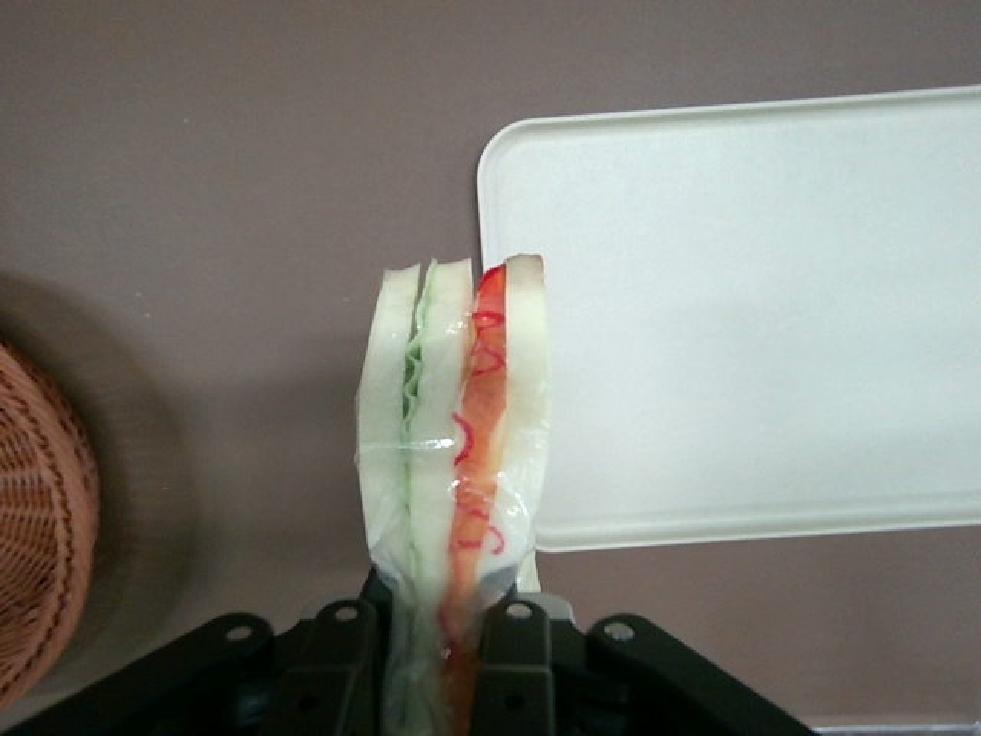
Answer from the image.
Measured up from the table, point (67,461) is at 6 cm.
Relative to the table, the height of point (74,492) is 6 cm.
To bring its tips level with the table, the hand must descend 22 cm.
